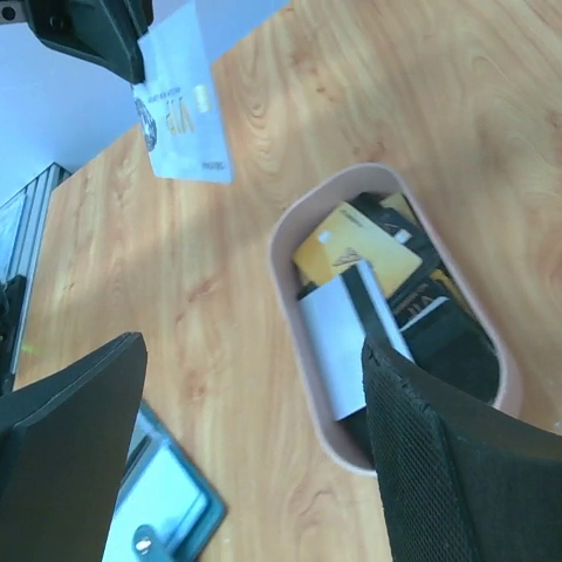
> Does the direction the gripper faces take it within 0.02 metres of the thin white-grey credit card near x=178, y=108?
no
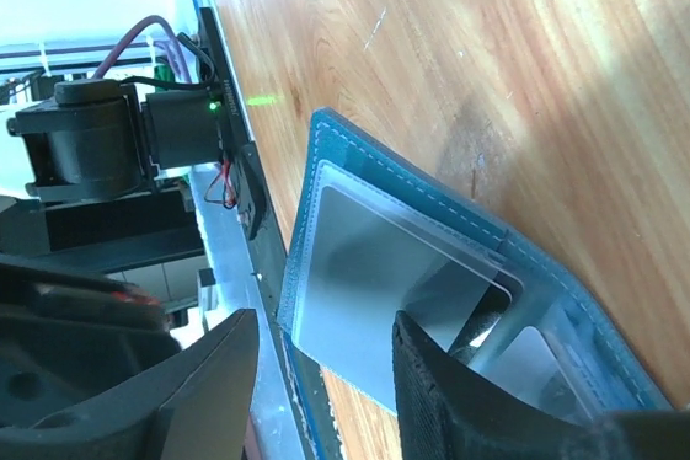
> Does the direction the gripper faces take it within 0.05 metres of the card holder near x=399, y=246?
yes
